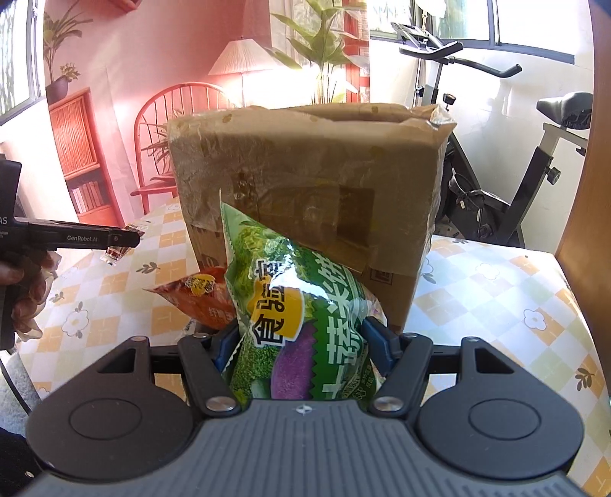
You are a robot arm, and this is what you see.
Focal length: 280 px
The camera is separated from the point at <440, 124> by seven inches.
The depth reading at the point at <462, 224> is forty inches.
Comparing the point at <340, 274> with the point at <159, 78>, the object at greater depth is the point at <159, 78>.
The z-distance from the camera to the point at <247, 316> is four inches.
